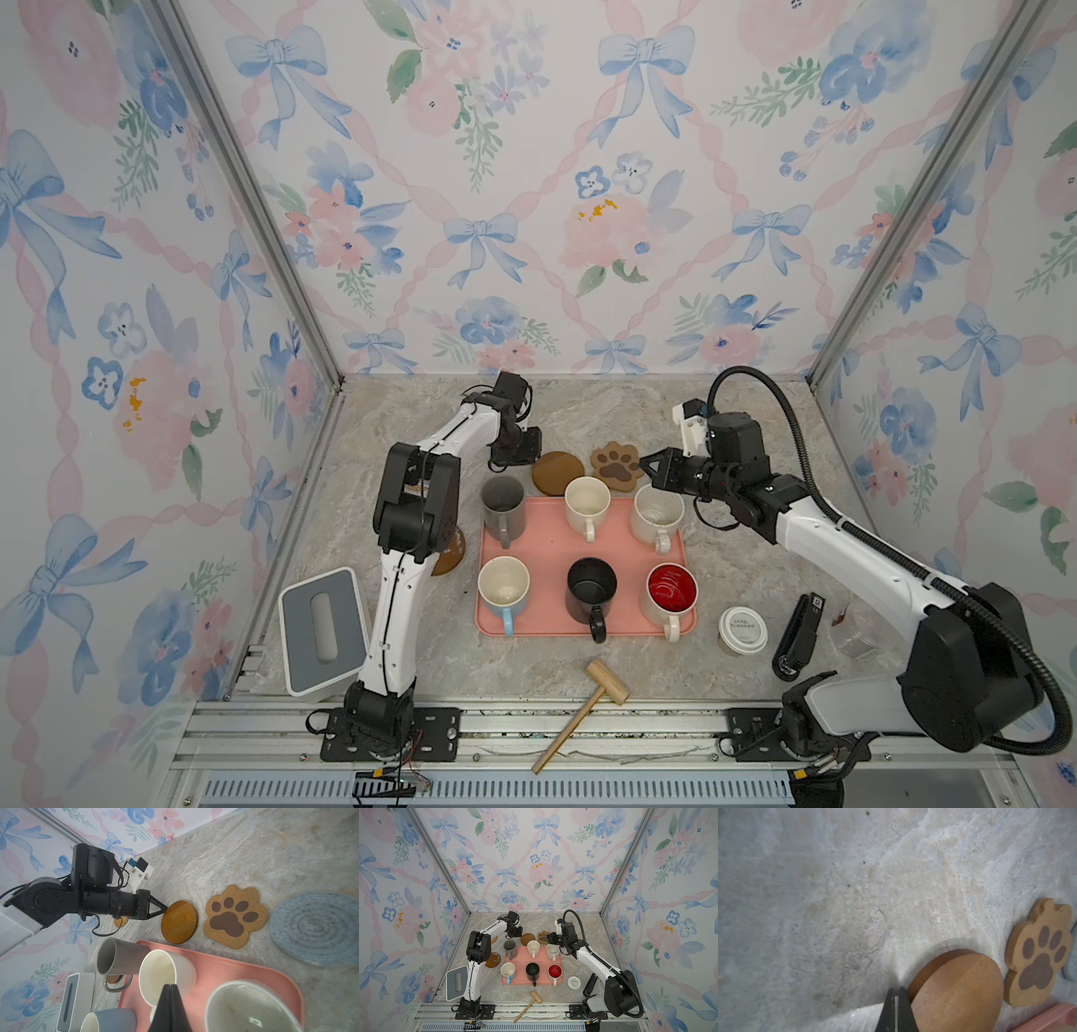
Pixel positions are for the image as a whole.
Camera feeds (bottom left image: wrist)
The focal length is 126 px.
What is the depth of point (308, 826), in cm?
22.7
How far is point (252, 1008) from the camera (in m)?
0.195
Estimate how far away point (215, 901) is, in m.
0.285
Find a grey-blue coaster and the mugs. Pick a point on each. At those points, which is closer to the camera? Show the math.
Grey-blue coaster: pixel (314, 928), depth: about 18.3 cm
Mugs: pixel (167, 972), depth: about 27.5 cm
Depths: 18.3 < 27.5
Closer: grey-blue coaster
